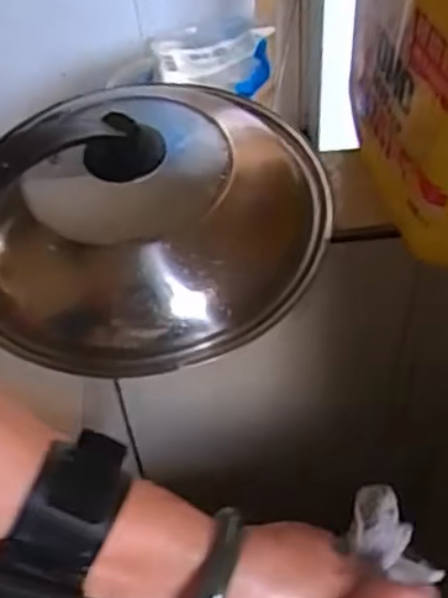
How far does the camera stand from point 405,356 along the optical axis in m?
0.720

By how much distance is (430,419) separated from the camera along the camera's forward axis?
0.721 m

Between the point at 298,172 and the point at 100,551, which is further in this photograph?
the point at 298,172

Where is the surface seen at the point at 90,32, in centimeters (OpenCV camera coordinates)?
(-23.4, -46.9, 139.3)

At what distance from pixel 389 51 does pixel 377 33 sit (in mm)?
27

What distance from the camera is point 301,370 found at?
0.755 metres

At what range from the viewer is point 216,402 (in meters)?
0.774

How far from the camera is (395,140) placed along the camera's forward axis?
54.4 centimetres

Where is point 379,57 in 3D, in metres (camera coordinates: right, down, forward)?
(0.109, -0.168, 0.543)

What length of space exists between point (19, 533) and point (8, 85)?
1294 millimetres

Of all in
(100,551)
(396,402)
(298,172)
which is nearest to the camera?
(100,551)

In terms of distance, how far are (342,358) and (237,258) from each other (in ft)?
0.542

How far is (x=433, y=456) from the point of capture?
722 mm

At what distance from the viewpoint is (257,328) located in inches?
22.46

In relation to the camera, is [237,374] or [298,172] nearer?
[298,172]

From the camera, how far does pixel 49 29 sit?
1.387m

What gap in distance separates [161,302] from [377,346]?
0.867ft

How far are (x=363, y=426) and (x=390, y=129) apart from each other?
30.7 cm

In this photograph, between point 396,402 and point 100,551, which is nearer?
point 100,551

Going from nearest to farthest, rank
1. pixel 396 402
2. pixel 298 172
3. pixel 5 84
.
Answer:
1. pixel 298 172
2. pixel 396 402
3. pixel 5 84

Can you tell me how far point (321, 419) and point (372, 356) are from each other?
0.265 feet

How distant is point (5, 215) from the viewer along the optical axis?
63.8cm

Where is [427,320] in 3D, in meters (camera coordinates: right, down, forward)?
(0.184, 0.020, 0.703)
